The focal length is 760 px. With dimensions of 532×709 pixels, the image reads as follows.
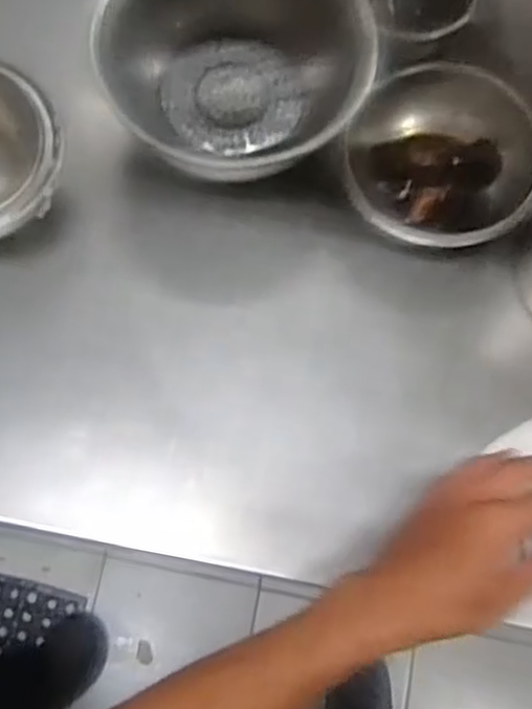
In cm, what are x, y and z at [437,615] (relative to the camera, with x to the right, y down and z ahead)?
(10.1, 15.4, 44.6)

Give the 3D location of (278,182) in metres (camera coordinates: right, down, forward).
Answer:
(0.010, -0.156, 0.712)

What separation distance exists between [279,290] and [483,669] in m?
0.995

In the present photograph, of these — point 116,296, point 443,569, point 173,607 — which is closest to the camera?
point 443,569

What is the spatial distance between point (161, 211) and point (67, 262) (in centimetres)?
9.8

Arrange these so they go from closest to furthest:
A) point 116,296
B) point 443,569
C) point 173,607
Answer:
point 443,569, point 116,296, point 173,607

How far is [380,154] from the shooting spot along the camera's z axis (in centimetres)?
70.0

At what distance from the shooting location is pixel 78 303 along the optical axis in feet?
2.190

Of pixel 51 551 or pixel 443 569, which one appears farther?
pixel 51 551

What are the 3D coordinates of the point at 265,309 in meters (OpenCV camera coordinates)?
(-0.001, -0.038, 0.662)

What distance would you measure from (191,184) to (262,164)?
0.091m

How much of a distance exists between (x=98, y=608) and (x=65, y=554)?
130 mm

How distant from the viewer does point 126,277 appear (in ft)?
2.213

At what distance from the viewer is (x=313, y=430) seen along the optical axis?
0.630 m

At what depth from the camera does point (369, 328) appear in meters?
0.652

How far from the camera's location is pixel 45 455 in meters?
0.605

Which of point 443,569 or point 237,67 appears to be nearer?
point 443,569

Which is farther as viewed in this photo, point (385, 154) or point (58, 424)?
point (385, 154)

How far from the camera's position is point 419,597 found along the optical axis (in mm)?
452

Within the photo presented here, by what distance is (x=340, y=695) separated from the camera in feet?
4.395

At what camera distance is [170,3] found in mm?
665

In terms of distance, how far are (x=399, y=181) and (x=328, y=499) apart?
29.8 cm

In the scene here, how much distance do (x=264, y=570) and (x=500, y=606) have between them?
19.7 centimetres
